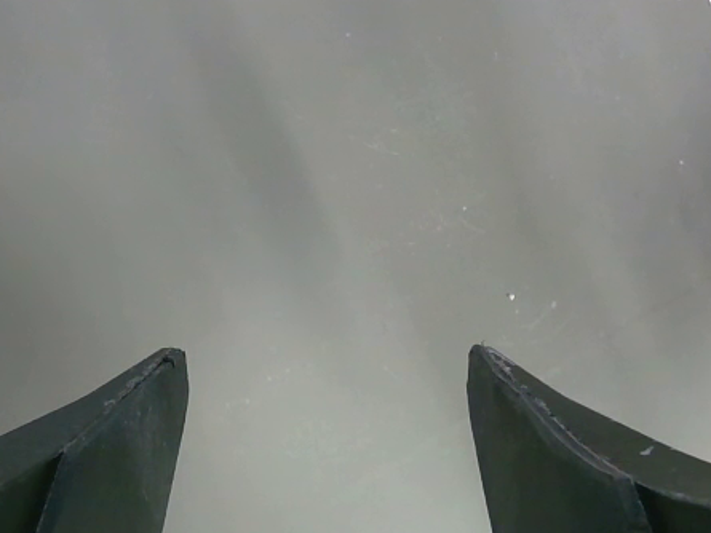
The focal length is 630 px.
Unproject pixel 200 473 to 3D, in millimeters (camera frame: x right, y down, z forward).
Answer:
(-61, 82, 241)

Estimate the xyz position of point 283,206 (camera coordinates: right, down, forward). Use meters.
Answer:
(-0.027, -0.023, 0.236)

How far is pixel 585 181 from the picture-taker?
10.78 inches

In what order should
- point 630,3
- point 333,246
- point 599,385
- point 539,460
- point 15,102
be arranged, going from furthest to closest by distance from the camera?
point 599,385
point 630,3
point 333,246
point 15,102
point 539,460

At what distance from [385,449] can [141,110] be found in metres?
0.17

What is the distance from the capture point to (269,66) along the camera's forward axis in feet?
0.75

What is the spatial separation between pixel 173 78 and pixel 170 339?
94 mm

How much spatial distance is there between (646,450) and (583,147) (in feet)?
0.68

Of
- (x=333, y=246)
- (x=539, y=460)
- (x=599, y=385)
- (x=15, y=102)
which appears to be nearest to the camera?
(x=539, y=460)

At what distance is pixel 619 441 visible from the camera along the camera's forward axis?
9.1cm

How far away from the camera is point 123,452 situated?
0.335 feet

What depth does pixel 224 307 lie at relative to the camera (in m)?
0.23

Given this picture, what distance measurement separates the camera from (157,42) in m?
0.21

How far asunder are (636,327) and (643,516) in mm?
247

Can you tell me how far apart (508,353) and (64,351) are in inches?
7.12

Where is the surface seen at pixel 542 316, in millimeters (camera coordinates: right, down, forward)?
(81, 22, 277)

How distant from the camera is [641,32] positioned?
0.891 ft

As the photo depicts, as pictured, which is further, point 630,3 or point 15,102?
point 630,3

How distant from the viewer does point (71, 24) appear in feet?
0.68

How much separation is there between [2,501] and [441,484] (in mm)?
234

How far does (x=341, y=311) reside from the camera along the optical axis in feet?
0.82

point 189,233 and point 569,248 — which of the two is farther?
point 569,248

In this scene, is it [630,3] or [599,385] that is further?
[599,385]
